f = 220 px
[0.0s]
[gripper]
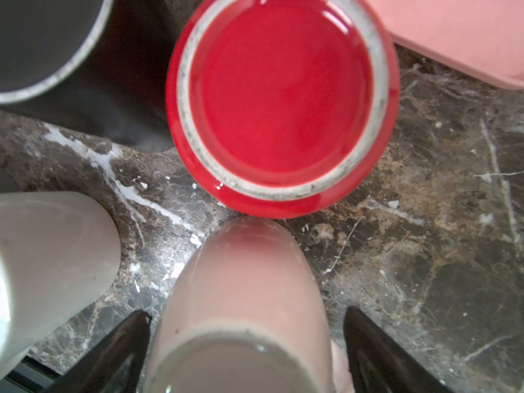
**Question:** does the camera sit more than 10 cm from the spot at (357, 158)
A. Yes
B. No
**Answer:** B

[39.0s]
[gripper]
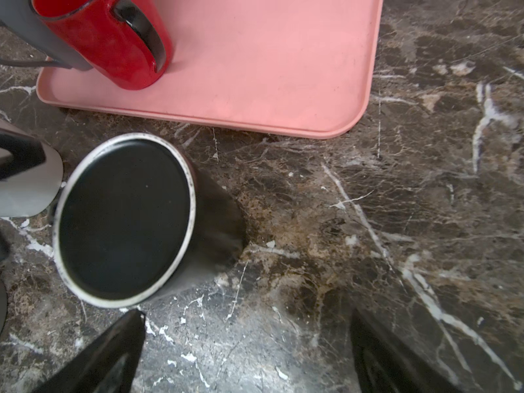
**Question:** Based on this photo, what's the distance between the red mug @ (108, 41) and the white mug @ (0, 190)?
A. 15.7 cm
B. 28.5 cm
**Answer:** A

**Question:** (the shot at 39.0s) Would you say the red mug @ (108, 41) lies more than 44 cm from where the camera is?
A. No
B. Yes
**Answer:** A

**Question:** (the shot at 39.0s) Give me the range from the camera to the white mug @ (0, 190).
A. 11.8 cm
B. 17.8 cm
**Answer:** B

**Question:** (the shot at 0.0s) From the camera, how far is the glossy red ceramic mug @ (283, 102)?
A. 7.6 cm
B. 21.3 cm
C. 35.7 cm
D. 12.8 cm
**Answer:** A

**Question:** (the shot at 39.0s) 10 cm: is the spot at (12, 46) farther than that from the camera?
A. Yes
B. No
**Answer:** A

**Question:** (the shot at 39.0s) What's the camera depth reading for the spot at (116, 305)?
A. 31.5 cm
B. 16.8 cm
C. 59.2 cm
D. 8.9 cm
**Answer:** D

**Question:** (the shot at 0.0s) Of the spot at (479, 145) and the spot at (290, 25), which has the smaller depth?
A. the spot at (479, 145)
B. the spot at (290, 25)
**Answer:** B

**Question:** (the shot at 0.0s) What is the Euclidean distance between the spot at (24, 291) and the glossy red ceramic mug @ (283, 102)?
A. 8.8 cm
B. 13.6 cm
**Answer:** B

